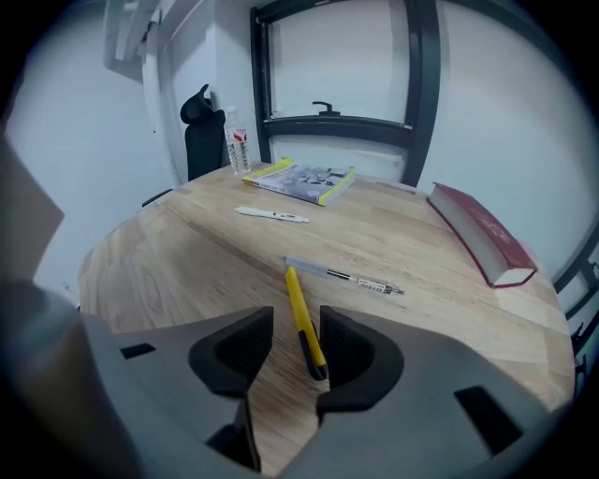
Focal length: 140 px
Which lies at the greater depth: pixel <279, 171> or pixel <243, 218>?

Pixel <279, 171>.

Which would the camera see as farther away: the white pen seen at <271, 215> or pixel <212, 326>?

The white pen seen at <271, 215>.

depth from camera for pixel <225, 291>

Approx. 5.4 inches.

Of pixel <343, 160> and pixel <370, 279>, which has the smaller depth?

Pixel <370, 279>.

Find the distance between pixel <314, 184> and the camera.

Approx. 12.2 inches.

